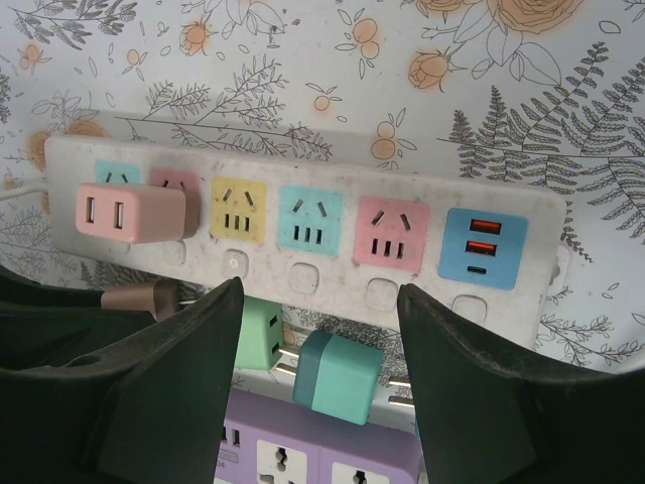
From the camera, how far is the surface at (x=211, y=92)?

24.0 cm

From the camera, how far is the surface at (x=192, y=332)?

9.6 cm

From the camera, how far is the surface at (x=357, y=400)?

22.0 cm

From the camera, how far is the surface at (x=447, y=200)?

17.9 cm

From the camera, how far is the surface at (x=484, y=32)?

18.7 cm

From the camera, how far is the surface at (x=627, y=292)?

19.0 cm

